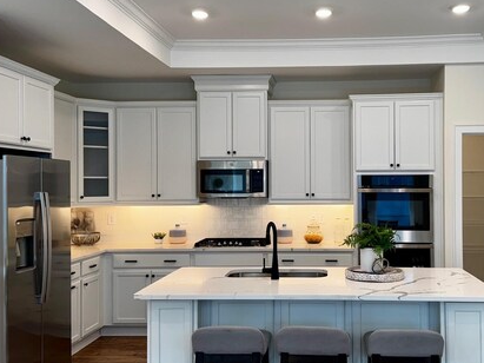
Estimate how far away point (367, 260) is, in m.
3.211
